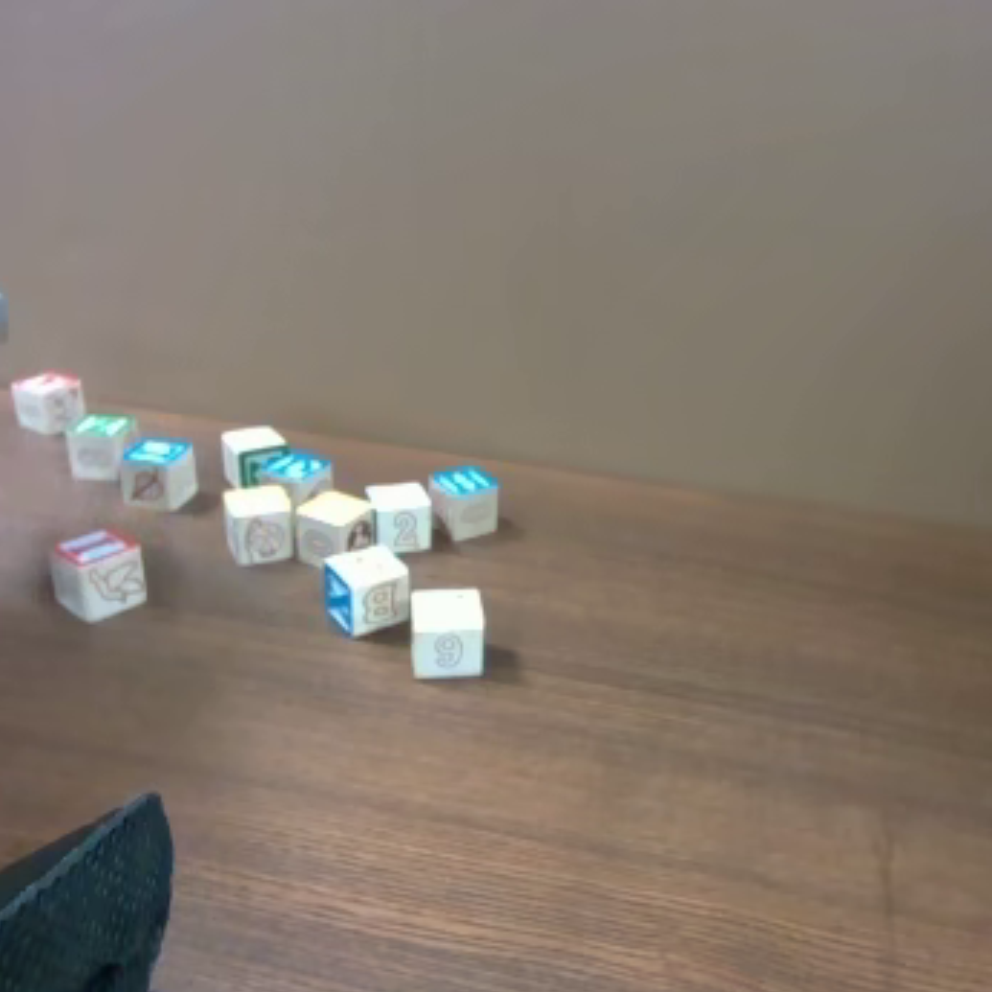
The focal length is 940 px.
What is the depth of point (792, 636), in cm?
47.7
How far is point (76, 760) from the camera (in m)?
0.349
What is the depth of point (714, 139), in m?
0.545
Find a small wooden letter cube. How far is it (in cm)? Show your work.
Pixel: (447, 608)
Edge pixels: (448, 590), (448, 677)
Apparent span = 677 - 590 = 87 px
Real span ≈ 3.8 cm
Distance = focal length × real span / apparent span = 940 × 3.8 / 87 = 41.1 cm
